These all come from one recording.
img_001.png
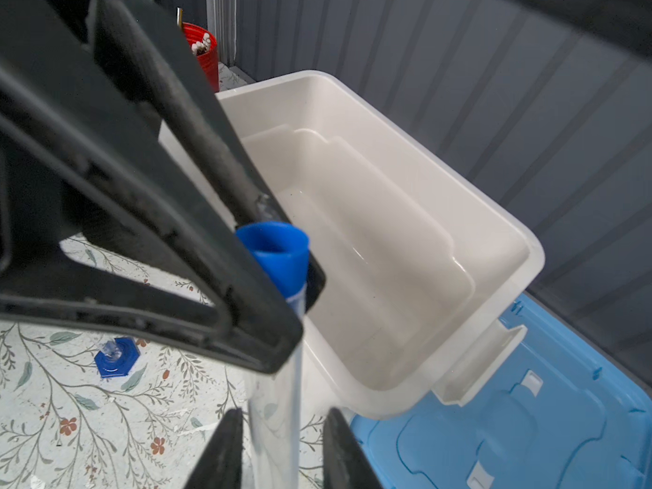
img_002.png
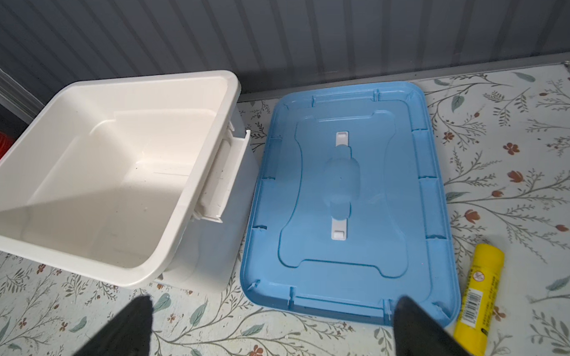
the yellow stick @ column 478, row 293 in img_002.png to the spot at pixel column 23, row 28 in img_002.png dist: 84.7 centimeters
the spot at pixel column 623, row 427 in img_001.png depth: 41.4 centimeters
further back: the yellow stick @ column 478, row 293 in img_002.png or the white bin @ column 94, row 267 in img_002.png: the yellow stick
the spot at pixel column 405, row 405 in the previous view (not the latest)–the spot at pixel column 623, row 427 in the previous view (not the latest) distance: 38.2 centimeters
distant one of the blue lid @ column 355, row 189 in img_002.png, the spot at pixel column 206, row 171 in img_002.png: the blue lid @ column 355, row 189 in img_002.png
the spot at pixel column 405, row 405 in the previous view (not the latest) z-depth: 19.4 centimeters
